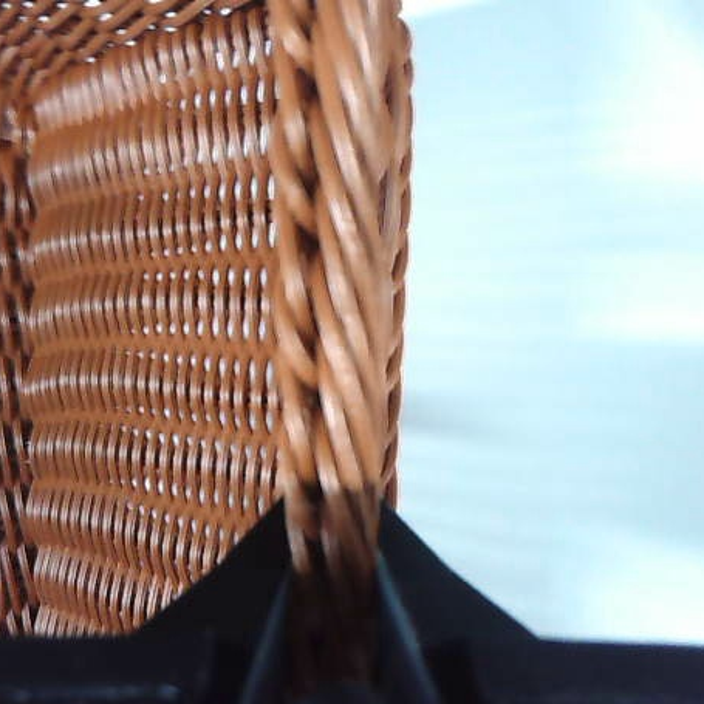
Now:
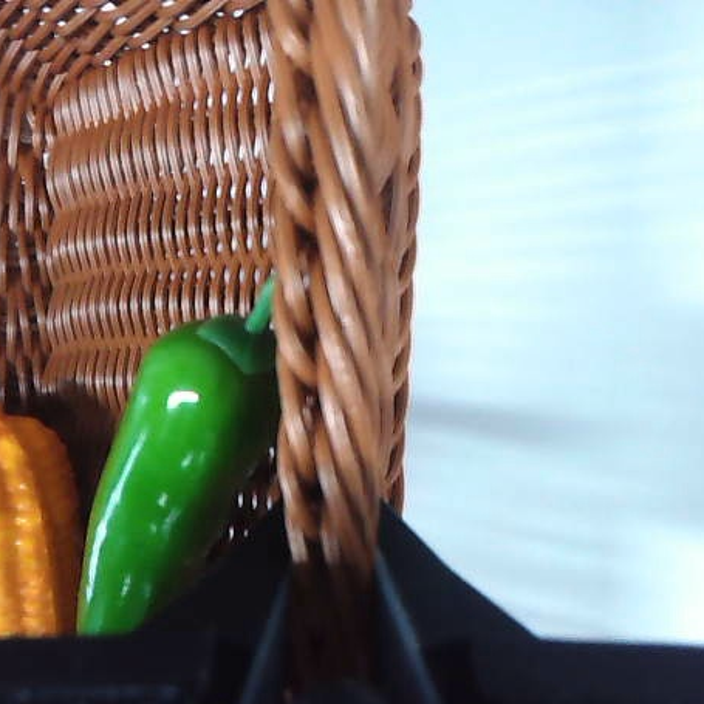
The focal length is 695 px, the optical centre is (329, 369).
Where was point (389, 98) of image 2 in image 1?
moved
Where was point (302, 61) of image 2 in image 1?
moved
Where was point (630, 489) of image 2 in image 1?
[509, 394]
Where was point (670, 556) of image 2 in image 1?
[539, 447]
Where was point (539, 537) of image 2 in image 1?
[433, 439]
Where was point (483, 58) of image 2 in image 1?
hidden
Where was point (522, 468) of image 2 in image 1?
[421, 381]
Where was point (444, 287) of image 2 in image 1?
hidden
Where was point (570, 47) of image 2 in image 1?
[473, 24]
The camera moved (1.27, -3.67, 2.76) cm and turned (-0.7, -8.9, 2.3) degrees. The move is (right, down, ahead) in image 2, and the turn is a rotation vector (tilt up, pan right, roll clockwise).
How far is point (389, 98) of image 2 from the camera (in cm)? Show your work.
In image 1: it moved, so can't triangulate
Estimated depth ≈ 9.7 cm
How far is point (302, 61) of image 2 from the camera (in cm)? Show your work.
In image 1: it moved, so can't triangulate
Estimated depth ≈ 9.6 cm
